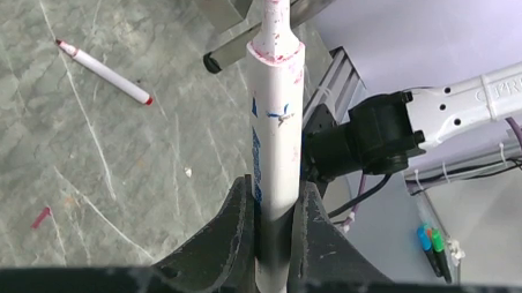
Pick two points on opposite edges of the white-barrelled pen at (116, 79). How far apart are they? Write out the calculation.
Physical size: about 8.4 cm
Opposite edges: (55, 40), (150, 102)
Size in the image = sqrt((150 - 55)^2 + (102 - 40)^2) = 113 px
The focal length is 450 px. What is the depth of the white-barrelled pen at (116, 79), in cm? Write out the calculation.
Distance from the camera = focal length * physical size / size in the image = 450 * 8.4 / 113 = 33.5 cm
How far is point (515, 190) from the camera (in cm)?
97.8
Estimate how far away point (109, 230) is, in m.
0.320
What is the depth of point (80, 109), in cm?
33.1
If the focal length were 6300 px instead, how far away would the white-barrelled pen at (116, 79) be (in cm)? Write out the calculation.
Distance from the camera = focal length * physical size / size in the image = 6300 * 8.4 / 113 = 468.3 cm
